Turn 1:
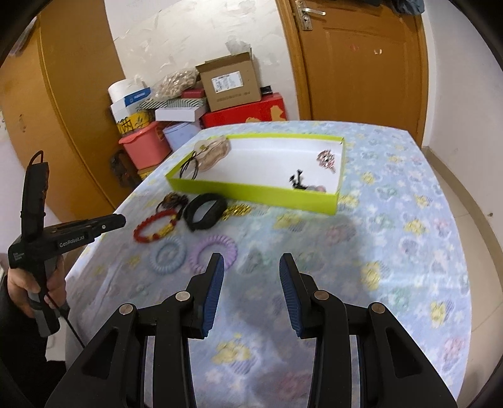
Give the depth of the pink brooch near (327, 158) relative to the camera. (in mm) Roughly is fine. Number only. 286
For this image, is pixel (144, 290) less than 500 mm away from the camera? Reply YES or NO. YES.
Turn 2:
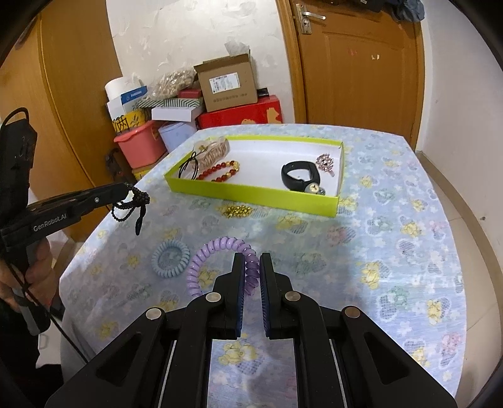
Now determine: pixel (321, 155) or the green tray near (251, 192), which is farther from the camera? pixel (321, 155)
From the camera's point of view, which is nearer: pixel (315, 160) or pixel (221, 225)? pixel (221, 225)
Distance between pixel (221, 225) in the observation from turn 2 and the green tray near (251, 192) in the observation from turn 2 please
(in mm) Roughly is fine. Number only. 57
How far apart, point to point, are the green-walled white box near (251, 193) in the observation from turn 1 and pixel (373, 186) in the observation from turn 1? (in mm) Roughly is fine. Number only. 172
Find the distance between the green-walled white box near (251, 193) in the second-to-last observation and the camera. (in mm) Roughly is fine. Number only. 246
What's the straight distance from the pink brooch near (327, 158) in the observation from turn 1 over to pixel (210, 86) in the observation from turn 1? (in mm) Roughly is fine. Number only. 727
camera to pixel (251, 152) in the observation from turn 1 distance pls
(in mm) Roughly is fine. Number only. 363
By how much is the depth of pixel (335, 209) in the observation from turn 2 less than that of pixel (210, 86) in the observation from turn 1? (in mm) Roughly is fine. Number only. 527
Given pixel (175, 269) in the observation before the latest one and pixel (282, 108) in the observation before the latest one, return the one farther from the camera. pixel (282, 108) in the observation before the latest one
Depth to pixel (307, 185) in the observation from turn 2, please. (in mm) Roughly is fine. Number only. 231
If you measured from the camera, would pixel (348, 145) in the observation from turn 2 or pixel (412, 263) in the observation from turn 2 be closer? pixel (412, 263) in the observation from turn 2
